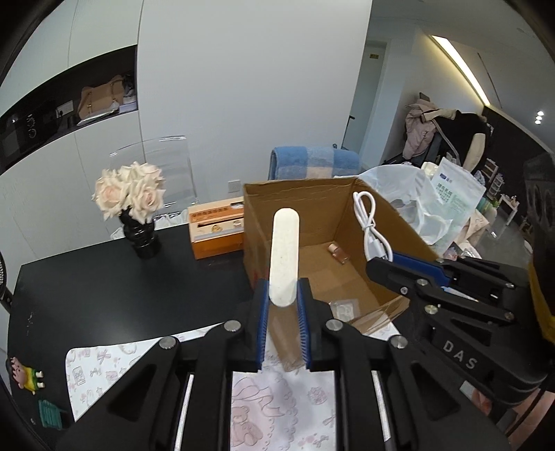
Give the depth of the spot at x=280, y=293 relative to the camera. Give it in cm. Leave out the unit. 12.7
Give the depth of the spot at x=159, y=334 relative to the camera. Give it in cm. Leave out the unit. 34.4
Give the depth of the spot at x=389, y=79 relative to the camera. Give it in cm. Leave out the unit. 190.0
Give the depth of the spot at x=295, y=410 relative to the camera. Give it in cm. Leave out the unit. 27.7
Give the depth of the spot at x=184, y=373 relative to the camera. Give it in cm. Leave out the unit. 6.0
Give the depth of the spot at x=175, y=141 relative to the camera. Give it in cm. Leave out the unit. 88.7
